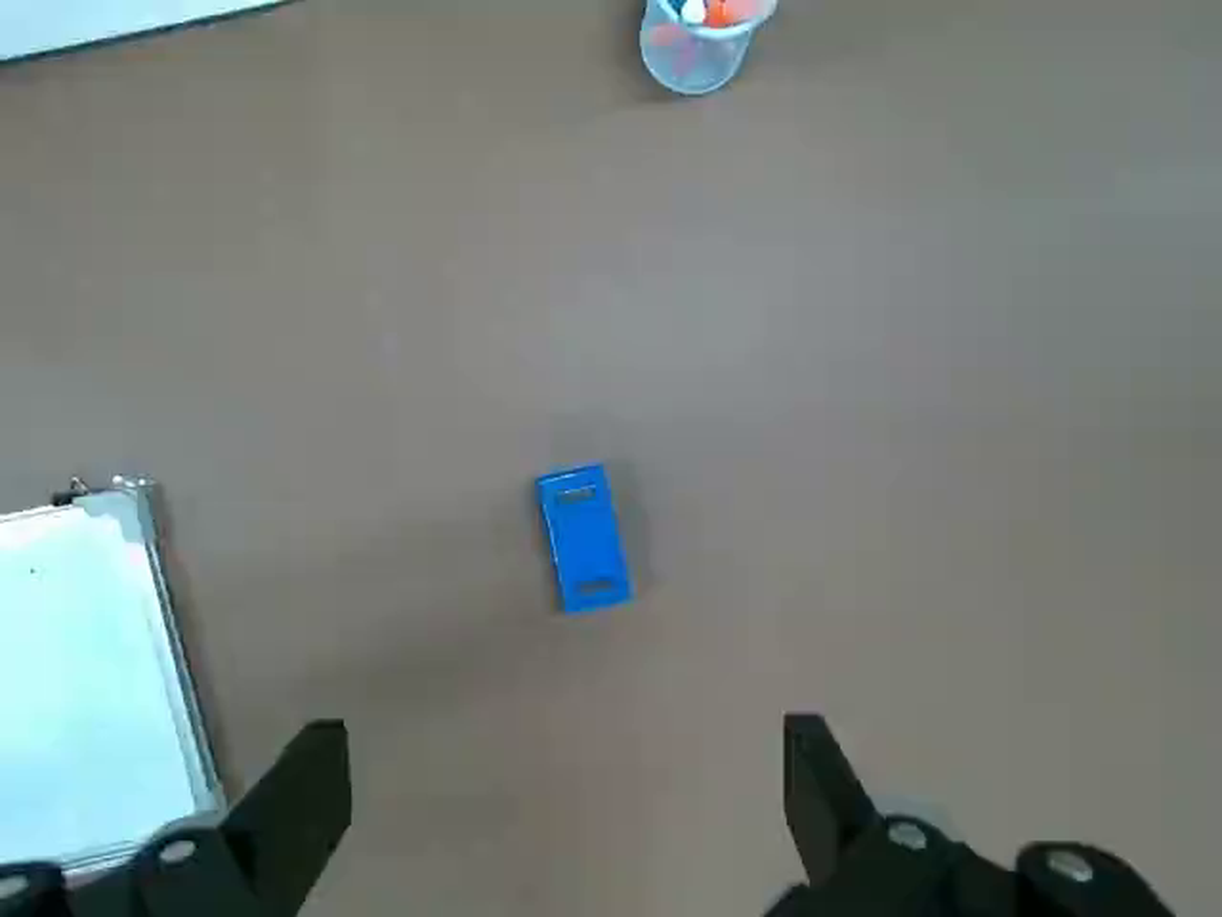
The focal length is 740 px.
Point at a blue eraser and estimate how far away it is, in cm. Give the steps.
Pixel: (575, 497)
Edge pixels: (569, 471), (599, 605)
Apparent size = sqrt((599 - 569)**2 + (605 - 471)**2) = 137 px
True size ~ 10.6 cm
Distance = focal length * true size / apparent size = 740 * 10.6 / 137 = 57.3 cm
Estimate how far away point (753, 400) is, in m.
0.591
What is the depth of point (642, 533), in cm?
59.6
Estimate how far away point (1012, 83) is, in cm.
57.9
